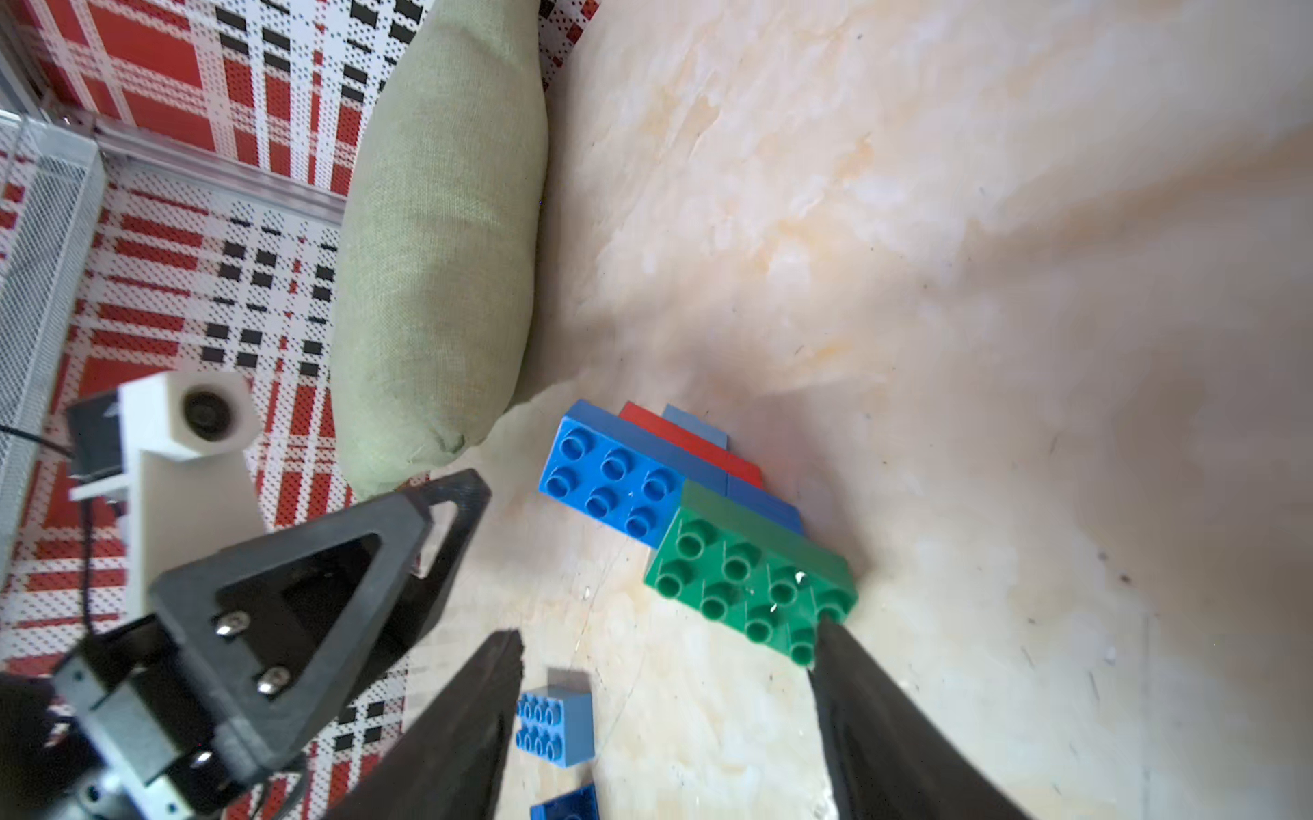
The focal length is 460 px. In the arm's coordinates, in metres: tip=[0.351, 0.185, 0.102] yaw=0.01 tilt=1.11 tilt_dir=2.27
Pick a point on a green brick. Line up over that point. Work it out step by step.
Green brick: at (753, 582)
Where the gripper would land: (892, 627)
Gap right in the image ≈ -0.024 m
Gap up in the image ≈ 0.013 m
Image right, in the arm's axes = (cos(yaw), sin(yaw)) = (cos(0.01), sin(0.01)) = (1.000, 0.010)
Image up, in the arm's axes = (-sin(yaw), cos(yaw)) = (-0.010, 1.000)
Move = gap right × image right + gap up × image up = -0.024 × (1.000, 0.010) + 0.013 × (-0.010, 1.000) = (-0.024, 0.013) m
Goal = tip + move = (0.351, 0.185) + (-0.024, 0.013) = (0.327, 0.198) m
Length of the move = √((-0.024)² + 0.013²) = 0.027 m
Lined up already (within 0.02 m)? 0.027 ≥ 0.02, so no
